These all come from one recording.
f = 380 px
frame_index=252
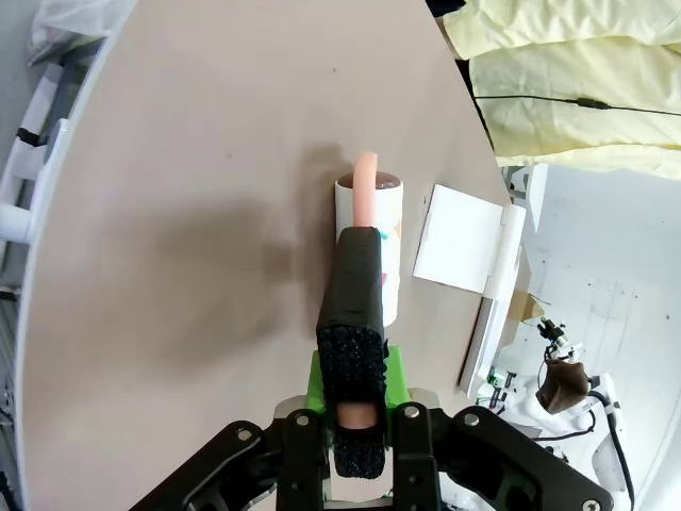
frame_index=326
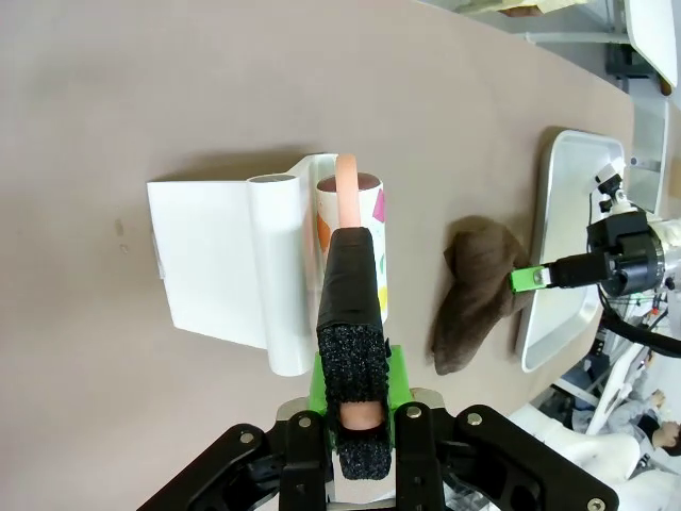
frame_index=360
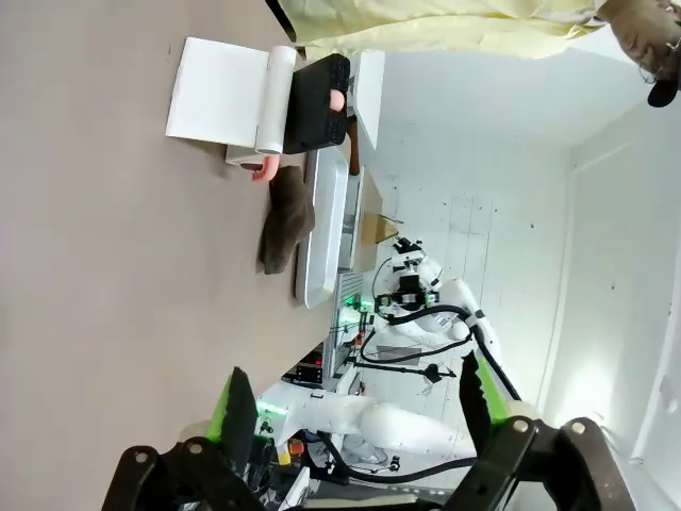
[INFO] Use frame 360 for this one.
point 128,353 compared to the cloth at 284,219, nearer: point 128,353
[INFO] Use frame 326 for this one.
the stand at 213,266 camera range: 0.22 m
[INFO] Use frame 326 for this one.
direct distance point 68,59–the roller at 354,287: 0.22 m
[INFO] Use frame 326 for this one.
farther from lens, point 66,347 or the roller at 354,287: point 66,347
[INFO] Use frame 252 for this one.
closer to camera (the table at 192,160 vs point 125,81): point 125,81
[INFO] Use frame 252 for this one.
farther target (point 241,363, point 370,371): point 241,363
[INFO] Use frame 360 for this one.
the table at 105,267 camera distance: 0.26 m
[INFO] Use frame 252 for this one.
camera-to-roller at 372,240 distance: 0.17 m
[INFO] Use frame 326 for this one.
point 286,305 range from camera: 0.19 m
